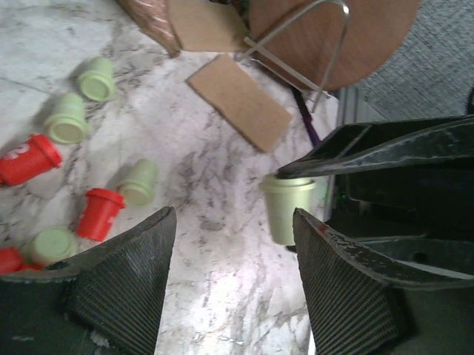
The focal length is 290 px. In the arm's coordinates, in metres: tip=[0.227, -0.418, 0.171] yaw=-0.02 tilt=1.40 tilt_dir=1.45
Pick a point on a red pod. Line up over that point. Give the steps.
Red pod: at (37, 155)
Spot straight below the gripper: (144, 268)
Error right in the picture ≈ -0.111 m
Error up in the picture ≈ 0.077 m
Picture right, in the arm's axes = (cos(yaw), sin(yaw)) = (cos(-0.02), sin(-0.02)) = (1.000, -0.020)
Picture up, in the arm's axes = (-sin(yaw), cos(yaw)) = (0.020, 1.000)
Move = error right × picture right + error up × picture up = -0.111 × (1.000, -0.020) + 0.077 × (0.020, 1.000) = (-0.109, 0.079) m
Goal = tip + move = (0.227, -0.418) + (-0.109, 0.079) = (0.118, -0.339) m
Distance to move = √((-0.109)² + 0.079²) = 0.135 m
Already lined up (within 0.02 m)? 0.135 ≥ 0.02, so no
